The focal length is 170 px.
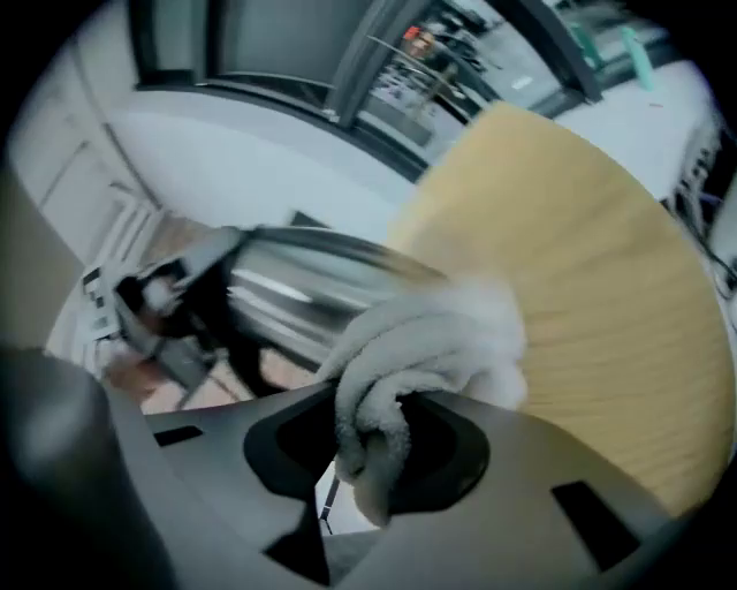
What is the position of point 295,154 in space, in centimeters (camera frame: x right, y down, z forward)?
(-29.2, -55.1, 54.9)

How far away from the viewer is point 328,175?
623 mm

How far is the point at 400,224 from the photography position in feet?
1.496

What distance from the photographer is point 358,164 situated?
2.184 feet

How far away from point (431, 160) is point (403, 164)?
11.44 inches

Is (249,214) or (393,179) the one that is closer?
(393,179)

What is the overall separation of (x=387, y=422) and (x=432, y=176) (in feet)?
1.528

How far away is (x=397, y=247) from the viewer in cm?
42.4

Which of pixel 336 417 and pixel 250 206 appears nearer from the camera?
pixel 336 417

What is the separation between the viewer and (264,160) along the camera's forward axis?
0.578 metres

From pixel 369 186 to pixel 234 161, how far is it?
669 millimetres

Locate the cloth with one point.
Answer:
(431, 341)

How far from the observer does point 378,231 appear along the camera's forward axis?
88.1cm

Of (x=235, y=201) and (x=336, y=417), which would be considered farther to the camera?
(x=235, y=201)

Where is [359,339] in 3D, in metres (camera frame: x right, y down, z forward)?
(-0.005, 0.024, 0.092)

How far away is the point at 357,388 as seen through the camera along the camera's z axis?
3.33 inches

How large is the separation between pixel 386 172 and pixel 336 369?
0.894 metres

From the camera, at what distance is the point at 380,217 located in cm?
78.4
